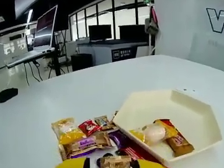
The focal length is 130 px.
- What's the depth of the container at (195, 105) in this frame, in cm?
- 26.0 cm
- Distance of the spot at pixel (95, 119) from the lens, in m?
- 0.259 m
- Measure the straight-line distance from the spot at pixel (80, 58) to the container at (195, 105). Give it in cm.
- 243.8 cm
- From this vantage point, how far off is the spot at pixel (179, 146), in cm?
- 16.3 cm
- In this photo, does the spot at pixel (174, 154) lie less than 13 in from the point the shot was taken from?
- Yes
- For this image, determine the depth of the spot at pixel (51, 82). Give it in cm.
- 51.8 cm
